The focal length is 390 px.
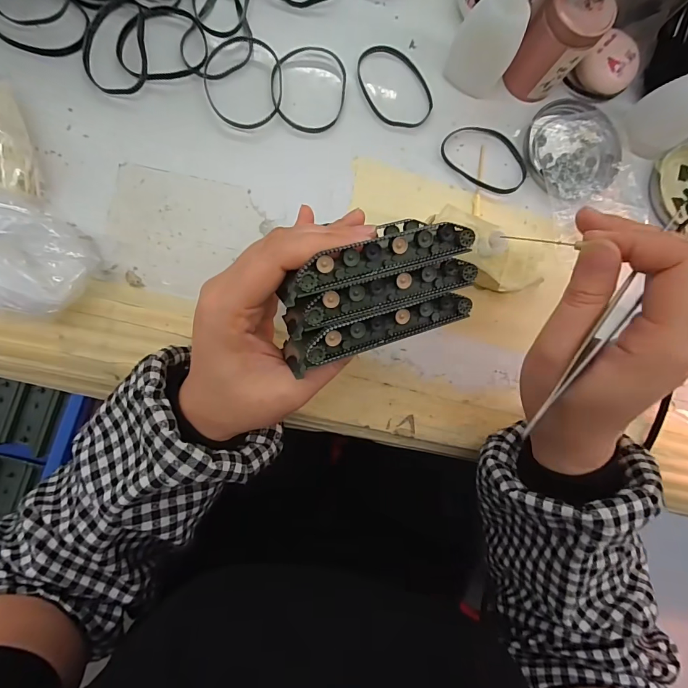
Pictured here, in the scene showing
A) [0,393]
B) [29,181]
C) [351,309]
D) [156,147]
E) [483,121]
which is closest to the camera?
[351,309]

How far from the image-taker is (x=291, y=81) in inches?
11.18

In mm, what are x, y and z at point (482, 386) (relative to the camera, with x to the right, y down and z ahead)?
(103, 32, 288)

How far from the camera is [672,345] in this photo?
16.0 centimetres

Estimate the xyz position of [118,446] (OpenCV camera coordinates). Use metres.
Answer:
(-0.127, 0.058, 0.219)

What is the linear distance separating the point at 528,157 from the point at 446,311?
0.193 m

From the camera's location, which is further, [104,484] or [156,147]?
[156,147]

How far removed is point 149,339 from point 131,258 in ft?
0.194

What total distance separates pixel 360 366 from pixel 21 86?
29.7 centimetres

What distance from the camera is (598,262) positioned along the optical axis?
0.175 metres

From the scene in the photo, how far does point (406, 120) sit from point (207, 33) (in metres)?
0.155

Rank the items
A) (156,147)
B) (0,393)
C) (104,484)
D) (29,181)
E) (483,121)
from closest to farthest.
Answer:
(104,484) < (29,181) < (156,147) < (483,121) < (0,393)

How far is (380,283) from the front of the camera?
0.186 m

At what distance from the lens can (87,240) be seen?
10.42 inches

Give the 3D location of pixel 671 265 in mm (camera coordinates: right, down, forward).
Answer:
(135, -32, 158)

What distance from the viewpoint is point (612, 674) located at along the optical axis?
0.818ft

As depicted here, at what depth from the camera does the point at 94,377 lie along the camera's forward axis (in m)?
0.255

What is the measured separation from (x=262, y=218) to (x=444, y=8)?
0.229 metres

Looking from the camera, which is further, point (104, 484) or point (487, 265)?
point (487, 265)

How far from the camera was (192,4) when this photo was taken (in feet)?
0.921

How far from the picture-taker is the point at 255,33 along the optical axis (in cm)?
28.5

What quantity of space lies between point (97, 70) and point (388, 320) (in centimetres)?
27.5

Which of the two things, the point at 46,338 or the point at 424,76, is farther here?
the point at 424,76
